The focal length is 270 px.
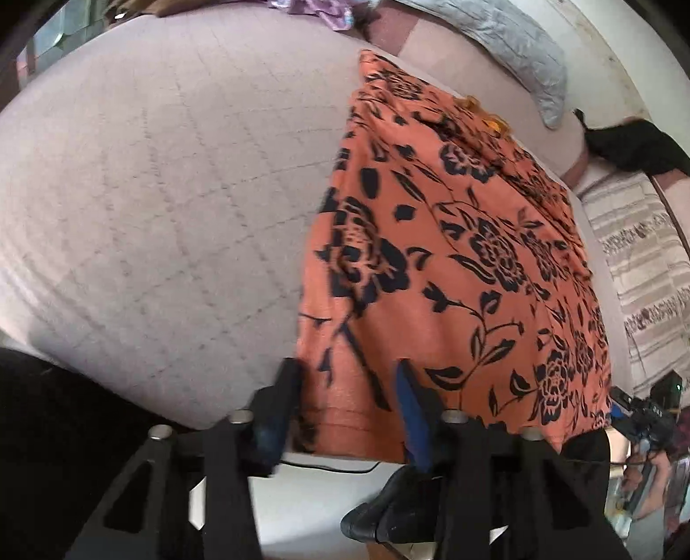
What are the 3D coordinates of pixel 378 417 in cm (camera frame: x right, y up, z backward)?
(1.6, -6.4, -11.4)

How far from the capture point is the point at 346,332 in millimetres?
122

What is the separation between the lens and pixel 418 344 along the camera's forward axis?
5.31 inches

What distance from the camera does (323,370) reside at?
115mm

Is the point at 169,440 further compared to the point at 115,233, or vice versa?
the point at 115,233

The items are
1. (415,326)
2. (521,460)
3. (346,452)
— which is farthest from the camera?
(415,326)

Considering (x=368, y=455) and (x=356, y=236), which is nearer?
(x=368, y=455)

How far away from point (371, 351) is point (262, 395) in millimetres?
58

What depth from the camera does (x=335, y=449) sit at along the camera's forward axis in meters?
0.106

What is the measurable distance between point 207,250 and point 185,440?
11.1 cm

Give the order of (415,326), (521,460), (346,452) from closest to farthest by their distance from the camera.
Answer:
1. (521,460)
2. (346,452)
3. (415,326)

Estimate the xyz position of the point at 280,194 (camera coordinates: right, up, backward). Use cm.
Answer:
(-4.5, 6.0, -17.9)

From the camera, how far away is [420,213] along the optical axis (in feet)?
0.597

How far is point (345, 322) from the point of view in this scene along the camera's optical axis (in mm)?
124

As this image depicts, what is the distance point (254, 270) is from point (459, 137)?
261 mm

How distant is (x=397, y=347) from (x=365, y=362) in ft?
0.065

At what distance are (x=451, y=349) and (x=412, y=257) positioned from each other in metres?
0.059

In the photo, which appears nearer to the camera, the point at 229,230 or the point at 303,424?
the point at 303,424

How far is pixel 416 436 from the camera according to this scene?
76 millimetres

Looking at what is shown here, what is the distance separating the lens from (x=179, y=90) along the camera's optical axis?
0.199 metres

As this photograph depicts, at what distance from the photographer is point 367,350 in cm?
12.4

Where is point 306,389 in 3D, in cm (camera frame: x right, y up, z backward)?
(-1.7, -4.9, -11.3)
